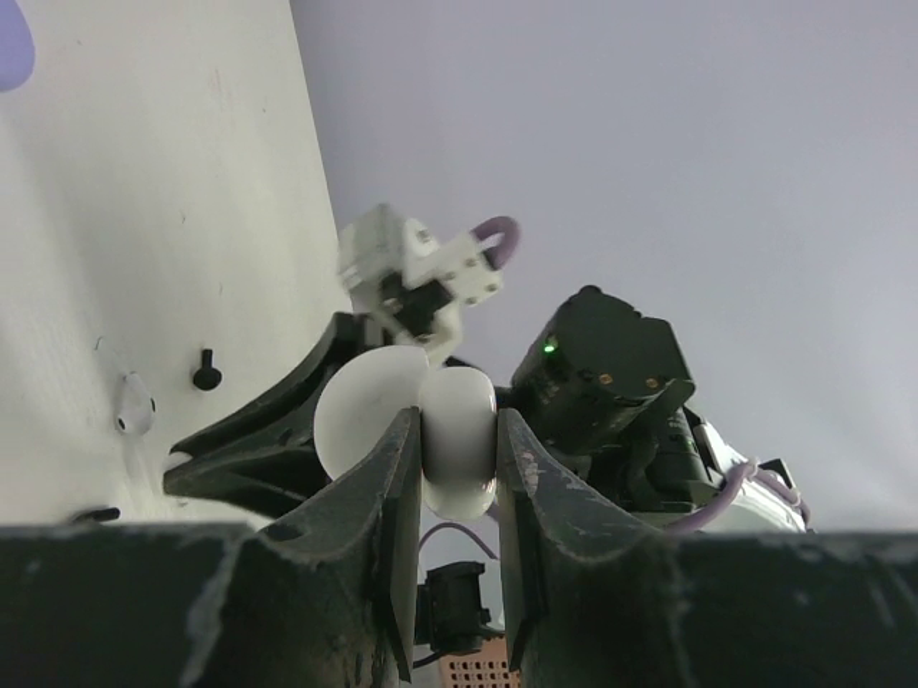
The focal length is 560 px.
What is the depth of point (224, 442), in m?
0.28
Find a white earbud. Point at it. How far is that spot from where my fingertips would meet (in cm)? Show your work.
Where the fingertips would meet: at (459, 415), depth: about 14.9 cm
White earbud: at (135, 414), depth: about 28.1 cm
Ahead = object depth - fingertip depth = 28.1 - 14.9 = 13.2 cm
Right of the fingertips: about -16.6 cm
Down from the fingertips: about 1.7 cm
Straight-line distance = sqrt(ahead^2 + right^2 + down^2) = sqrt(13.2^2 + (-16.6)^2 + 1.7^2) = 21.3 cm
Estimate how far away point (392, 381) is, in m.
0.16
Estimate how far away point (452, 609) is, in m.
0.58
